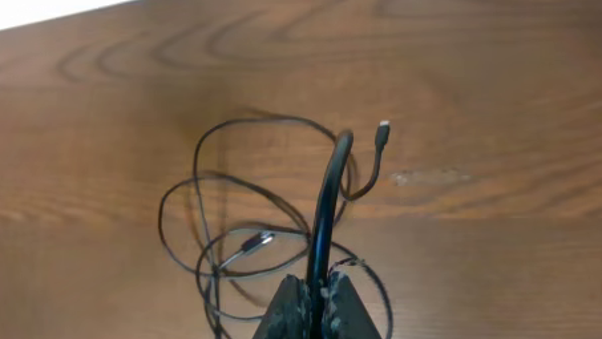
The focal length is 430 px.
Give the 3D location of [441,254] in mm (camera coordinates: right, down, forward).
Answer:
(146, 88, 446)

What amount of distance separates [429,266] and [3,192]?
2.177 ft

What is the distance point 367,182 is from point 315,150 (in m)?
0.075

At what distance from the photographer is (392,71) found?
507 mm

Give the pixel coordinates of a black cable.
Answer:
(375, 169)

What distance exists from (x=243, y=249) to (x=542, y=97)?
0.372 metres

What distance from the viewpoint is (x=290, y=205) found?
1.695 feet

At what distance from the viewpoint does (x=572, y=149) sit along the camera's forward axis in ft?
1.388

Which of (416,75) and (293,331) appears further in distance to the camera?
(416,75)

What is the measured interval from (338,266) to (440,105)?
0.697ft

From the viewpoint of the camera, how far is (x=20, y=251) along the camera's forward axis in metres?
0.655

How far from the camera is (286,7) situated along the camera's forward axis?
1.900ft

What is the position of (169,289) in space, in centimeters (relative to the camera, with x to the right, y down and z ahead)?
(-16.6, 15.1, 55.0)

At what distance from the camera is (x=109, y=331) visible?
568mm

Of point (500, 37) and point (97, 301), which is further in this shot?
point (97, 301)

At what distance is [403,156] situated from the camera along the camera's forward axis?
18.93 inches

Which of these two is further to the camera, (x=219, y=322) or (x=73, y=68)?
(x=73, y=68)

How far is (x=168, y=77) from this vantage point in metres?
0.626
